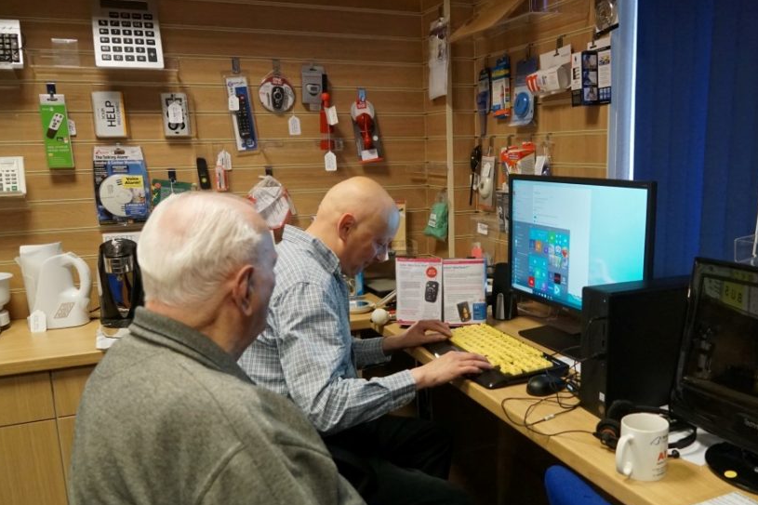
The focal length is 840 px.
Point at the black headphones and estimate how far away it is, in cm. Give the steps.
Position in the image: (628, 406)
Edges: (599, 421), (696, 431)
Span in pixels = √((696 − 599)² + (431 − 421)²) = 98 px
Actual span ≈ 19.9 cm
Depth = focal length × actual span ÷ span in pixels = 840 × 19.9 ÷ 98 = 170.6 cm
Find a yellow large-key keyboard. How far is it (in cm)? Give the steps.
Position in the image: (503, 354)
Edges: (452, 337), (565, 372)
Span in pixels = √((565 − 452)² + (372 − 337)²) = 118 px
Actual span ≈ 31.1 cm
Depth = focal length × actual span ÷ span in pixels = 840 × 31.1 ÷ 118 = 221.4 cm
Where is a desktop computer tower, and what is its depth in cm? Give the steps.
Position in the image: (631, 341)
Edges: (603, 417), (655, 279)
Span in pixels = √((655 − 603)² + (417 − 279)²) = 147 px
Actual span ≈ 32.7 cm
Depth = focal length × actual span ÷ span in pixels = 840 × 32.7 ÷ 147 = 186.9 cm
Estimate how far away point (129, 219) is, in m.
3.008
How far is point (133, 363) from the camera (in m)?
1.340
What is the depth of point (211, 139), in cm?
311.2
